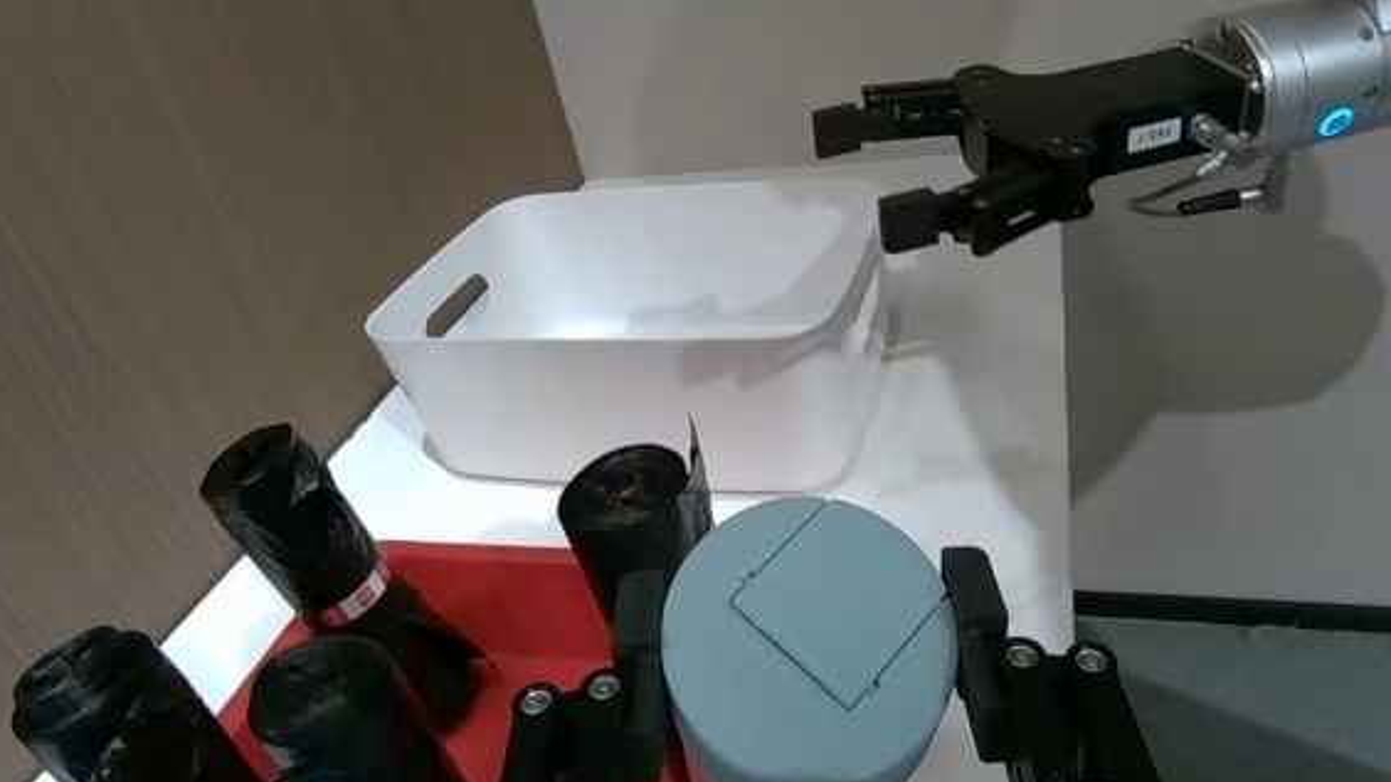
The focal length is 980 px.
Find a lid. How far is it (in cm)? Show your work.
Pixel: (800, 652)
Opposite edges: (664, 661), (954, 636)
Apparent size = √((954 - 664)² + (661 - 636)²) = 291 px
Actual size ≈ 4.9 cm
Distance from the camera = focal length · actual size / apparent size = 980 · 4.9 / 291 = 16.5 cm
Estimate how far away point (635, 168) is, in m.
1.049
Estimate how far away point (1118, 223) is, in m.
0.991
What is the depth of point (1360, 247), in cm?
95.4
